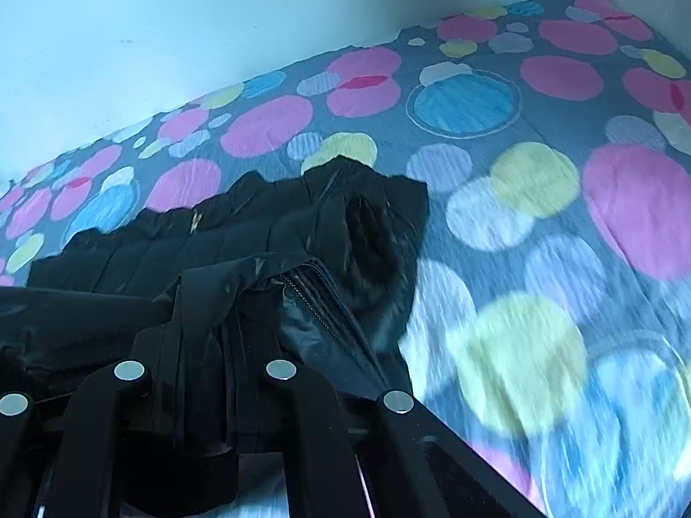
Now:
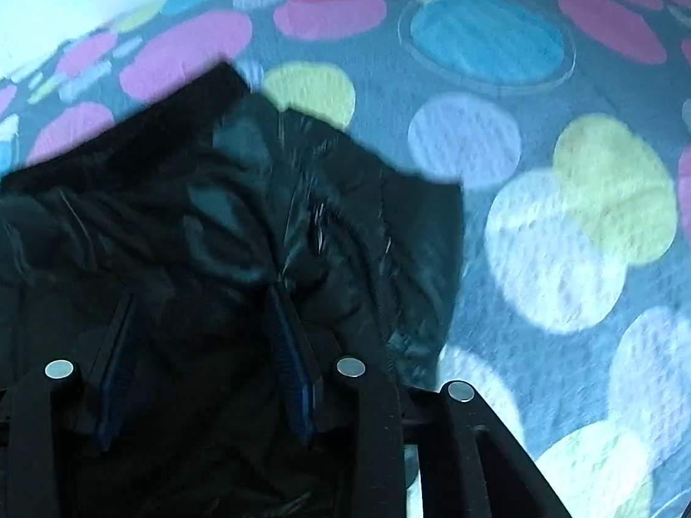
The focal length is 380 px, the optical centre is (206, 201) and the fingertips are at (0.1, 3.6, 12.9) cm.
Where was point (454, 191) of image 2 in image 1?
[423, 186]
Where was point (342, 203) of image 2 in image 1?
[367, 197]
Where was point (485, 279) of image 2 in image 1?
[445, 230]
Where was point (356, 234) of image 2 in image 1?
[374, 209]
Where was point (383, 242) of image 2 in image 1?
[386, 203]
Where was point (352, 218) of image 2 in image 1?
[372, 203]
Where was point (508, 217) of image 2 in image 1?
[459, 202]
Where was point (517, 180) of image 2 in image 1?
[467, 184]
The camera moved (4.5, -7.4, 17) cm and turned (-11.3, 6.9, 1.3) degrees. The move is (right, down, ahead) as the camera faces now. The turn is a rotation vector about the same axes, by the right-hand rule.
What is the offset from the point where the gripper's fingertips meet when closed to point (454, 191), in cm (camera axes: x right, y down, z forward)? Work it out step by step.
Same point in image 1: (423, 186)
Lens distortion: too large to triangulate
Depth by eye ~ 14.9 cm
Right of the camera ~ 11.5 cm
Down from the camera ~ -0.5 cm
From the fingertips = (right, down, depth) - fingertips = (11.5, -0.5, 14.9) - (0.1, 3.6, 12.9) = (11.4, -4.1, 2.0) cm
Between the fingers? no
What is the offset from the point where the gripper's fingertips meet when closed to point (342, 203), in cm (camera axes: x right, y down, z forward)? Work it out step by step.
Same point in image 1: (367, 197)
Lens distortion: small
Corrected for the turn = (367, 197) rotated by (11.3, -6.9, -1.3) degrees = (317, 120)
Parallax in y = 120 - 203 = -83 px
Pixels from centre = 120 - 201 = -81 px
Depth = (focal length * move down - pixels from centre * move ahead) / parallax = (380 * (-7.4) - (-81) * 17) / (-83) = (-2812 - (-1377)) / (-83) = -1435 / (-83) = 17.3 cm
Right of the camera ~ 6.5 cm
Down from the camera ~ 0.1 cm
From the fingertips = (right, down, depth) - fingertips = (6.5, 0.1, 17.3) - (0.1, 3.6, 12.9) = (6.4, -3.5, 4.4) cm
Between the fingers? no
